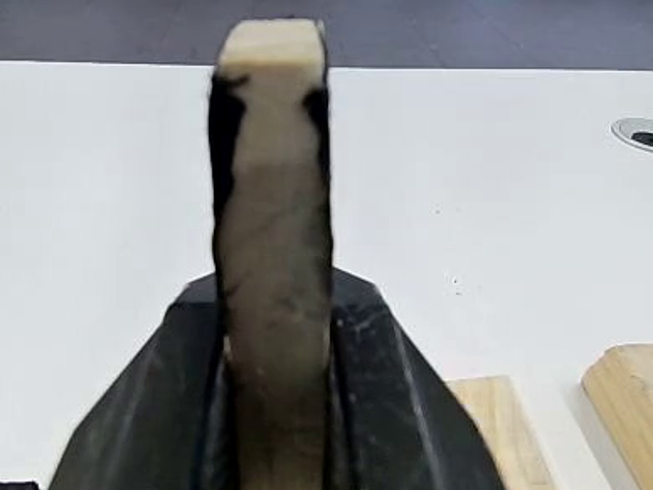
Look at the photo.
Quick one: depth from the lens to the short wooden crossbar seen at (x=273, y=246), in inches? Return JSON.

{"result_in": 2.3}

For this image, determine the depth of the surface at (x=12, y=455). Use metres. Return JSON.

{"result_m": 0.187}

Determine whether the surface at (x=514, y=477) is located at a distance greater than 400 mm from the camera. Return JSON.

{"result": false}

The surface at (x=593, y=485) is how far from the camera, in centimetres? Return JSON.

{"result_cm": 19.6}

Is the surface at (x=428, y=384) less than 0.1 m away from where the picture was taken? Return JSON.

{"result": true}

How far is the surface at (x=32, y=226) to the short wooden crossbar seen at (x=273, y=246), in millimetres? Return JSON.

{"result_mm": 293}

